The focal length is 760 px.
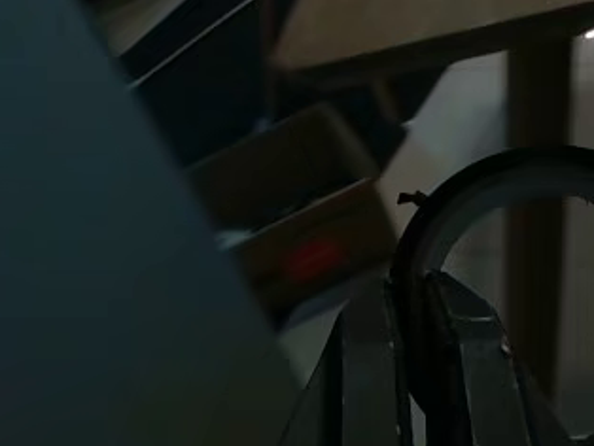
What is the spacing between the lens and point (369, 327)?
93 millimetres

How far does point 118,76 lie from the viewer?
424 mm

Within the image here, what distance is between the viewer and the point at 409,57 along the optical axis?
38.8cm

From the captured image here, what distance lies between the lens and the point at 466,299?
96 millimetres

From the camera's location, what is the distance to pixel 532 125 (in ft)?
1.659

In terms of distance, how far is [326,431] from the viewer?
79mm

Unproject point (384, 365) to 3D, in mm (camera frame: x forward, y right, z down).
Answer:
(86, 10, 16)

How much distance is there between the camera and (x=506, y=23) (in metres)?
0.363

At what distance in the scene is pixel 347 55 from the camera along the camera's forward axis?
1.287 feet

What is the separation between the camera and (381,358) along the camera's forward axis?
0.287 ft

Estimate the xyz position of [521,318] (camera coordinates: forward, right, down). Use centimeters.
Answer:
(62.5, 18.6, 7.9)
